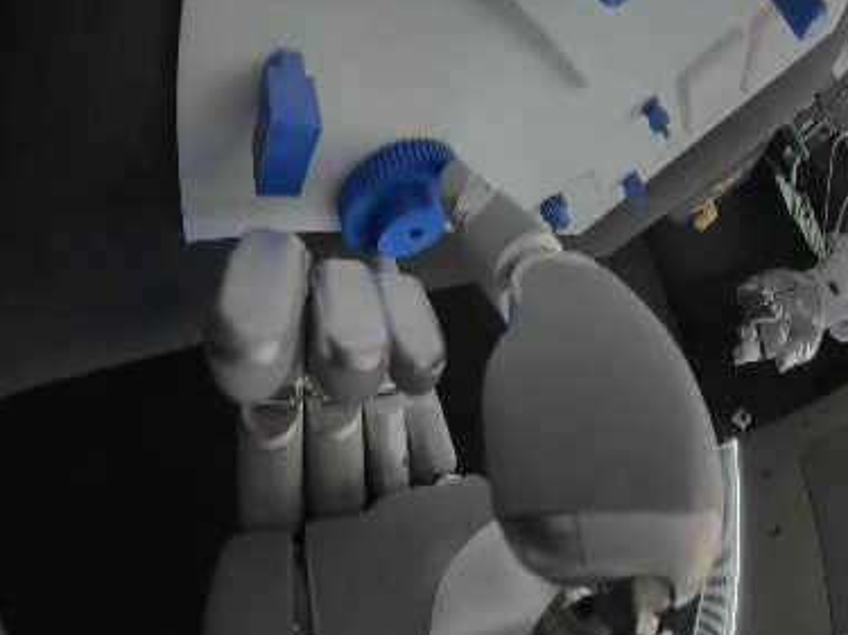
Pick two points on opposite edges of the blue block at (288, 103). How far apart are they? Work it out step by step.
True span ≈ 3.1 cm
Edge pixels: (288, 50), (288, 197)
Apparent span = 197 - 50 = 147 px
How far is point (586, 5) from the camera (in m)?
0.080
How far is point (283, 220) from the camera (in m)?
0.119
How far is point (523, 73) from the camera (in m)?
0.107
